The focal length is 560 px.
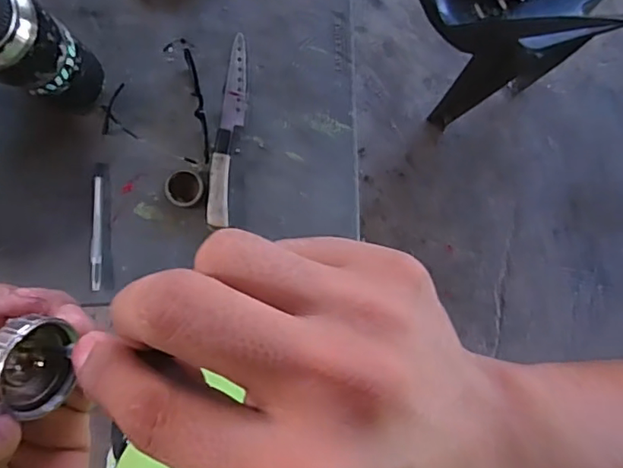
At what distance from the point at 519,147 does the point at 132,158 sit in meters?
1.138

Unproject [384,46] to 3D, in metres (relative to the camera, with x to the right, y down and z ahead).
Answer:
(0.192, -0.489, 1.459)

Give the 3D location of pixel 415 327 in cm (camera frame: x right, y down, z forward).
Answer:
(2.9, 2.6, 15.5)

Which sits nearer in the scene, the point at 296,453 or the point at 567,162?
the point at 296,453

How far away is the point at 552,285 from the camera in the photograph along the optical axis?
1.496 m

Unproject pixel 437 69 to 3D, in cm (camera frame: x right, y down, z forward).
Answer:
(32.4, -42.1, 143.0)

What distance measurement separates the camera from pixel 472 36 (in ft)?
3.320

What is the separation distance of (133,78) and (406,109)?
0.918 m

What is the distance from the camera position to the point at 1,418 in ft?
0.514

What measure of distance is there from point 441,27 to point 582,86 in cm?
72.6

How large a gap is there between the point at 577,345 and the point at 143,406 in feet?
5.144

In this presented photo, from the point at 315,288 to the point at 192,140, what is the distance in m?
0.532

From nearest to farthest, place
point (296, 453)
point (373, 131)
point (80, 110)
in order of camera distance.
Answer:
point (296, 453) < point (80, 110) < point (373, 131)

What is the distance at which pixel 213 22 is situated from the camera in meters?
0.667

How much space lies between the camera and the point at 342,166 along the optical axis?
0.673 meters

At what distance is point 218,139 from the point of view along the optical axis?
661mm

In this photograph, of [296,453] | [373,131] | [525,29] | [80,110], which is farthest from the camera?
[373,131]

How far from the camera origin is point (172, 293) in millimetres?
137

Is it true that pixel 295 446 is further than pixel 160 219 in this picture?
No

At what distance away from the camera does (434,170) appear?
1.456 meters

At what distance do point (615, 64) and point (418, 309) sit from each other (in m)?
1.692

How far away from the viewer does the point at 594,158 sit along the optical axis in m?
1.548

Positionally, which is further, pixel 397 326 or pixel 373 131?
pixel 373 131
